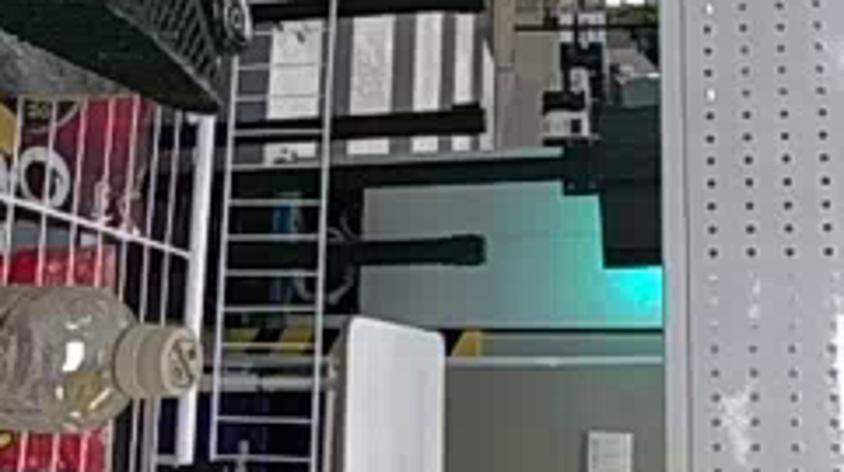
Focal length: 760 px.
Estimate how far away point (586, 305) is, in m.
2.23
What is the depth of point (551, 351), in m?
2.23
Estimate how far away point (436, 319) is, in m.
2.29
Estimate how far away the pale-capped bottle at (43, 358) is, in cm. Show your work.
Actual size ≈ 5.8 cm
Edges: (43, 288), (43, 431)
Size in pixels = 431 - 288 = 143 px
Distance from the camera = focal length * actual size / size in pixels = 760 * 5.8 / 143 = 30.8 cm
